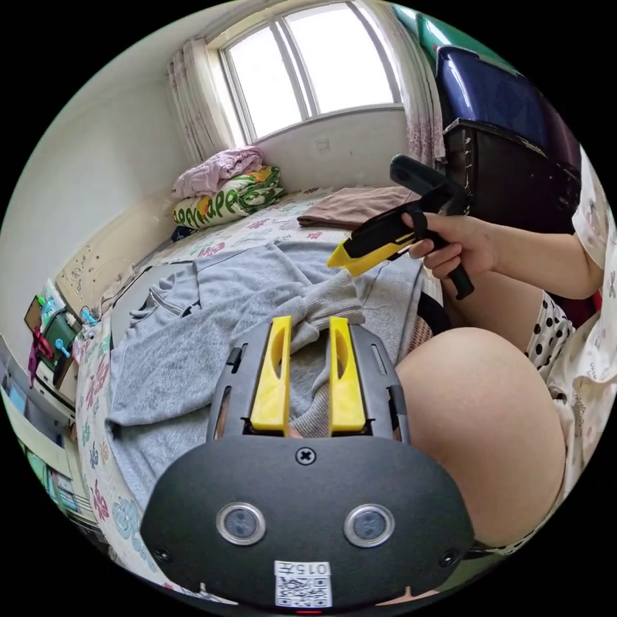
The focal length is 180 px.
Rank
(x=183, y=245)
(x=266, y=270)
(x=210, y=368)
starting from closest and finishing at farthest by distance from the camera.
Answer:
1. (x=210, y=368)
2. (x=266, y=270)
3. (x=183, y=245)

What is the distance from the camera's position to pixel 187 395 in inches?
11.38

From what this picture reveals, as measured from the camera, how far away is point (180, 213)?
5.270 feet

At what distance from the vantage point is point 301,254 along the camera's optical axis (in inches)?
22.59

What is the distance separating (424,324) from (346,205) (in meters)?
0.66

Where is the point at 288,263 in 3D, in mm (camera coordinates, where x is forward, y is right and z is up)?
(482, -60, 141)

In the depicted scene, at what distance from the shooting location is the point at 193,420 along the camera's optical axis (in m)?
0.25

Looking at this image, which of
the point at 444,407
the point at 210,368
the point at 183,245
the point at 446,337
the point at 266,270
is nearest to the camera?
the point at 444,407

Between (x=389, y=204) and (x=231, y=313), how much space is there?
727 mm

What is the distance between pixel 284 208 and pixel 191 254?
2.562ft

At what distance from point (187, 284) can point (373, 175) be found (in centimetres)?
165.9

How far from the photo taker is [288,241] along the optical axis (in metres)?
0.64

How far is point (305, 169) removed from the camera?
1473 millimetres

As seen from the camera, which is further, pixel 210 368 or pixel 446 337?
pixel 210 368

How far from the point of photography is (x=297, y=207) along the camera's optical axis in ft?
3.88

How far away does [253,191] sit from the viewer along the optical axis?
140.3 cm

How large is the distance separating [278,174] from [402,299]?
6.596ft

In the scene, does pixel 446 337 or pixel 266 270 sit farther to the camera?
pixel 266 270

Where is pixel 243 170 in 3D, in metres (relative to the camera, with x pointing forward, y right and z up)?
(1.348, -0.649, 1.403)

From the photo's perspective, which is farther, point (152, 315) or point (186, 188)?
point (186, 188)

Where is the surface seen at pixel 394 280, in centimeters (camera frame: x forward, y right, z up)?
(35.4, 17.6, 7.3)

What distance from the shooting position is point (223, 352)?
1.081 feet

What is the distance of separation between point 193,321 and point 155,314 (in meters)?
0.31
